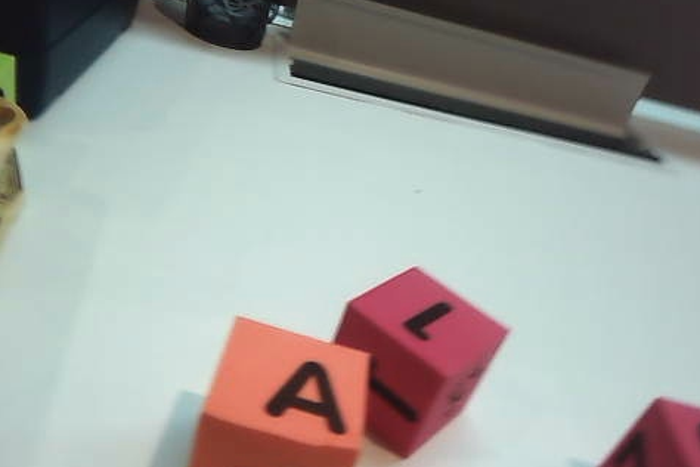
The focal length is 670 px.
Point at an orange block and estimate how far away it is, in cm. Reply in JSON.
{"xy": [279, 430], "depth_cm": 20.7}
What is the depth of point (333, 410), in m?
0.22
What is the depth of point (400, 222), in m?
0.45
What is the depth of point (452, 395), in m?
0.27
